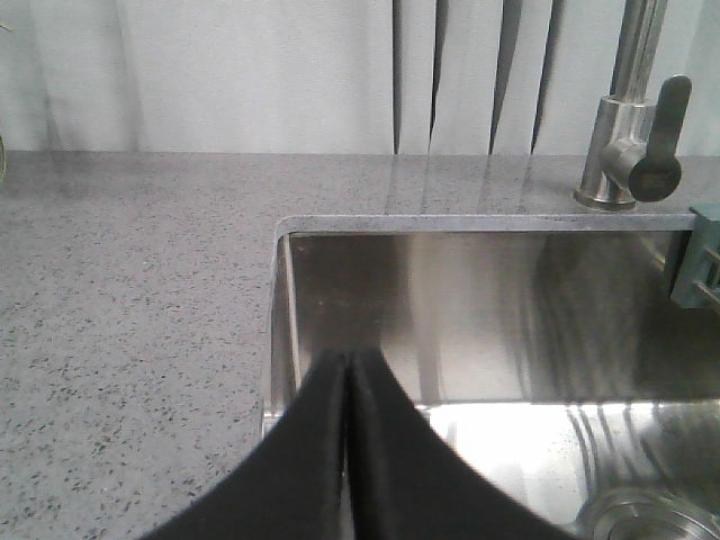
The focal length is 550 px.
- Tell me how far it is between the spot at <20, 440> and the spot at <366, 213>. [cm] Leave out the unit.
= 30.6
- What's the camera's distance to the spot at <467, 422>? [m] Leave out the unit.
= 0.534
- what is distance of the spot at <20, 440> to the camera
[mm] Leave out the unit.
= 236
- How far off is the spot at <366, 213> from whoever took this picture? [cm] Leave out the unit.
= 47.6
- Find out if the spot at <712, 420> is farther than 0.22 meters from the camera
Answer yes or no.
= yes
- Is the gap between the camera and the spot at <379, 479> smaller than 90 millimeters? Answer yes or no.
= yes
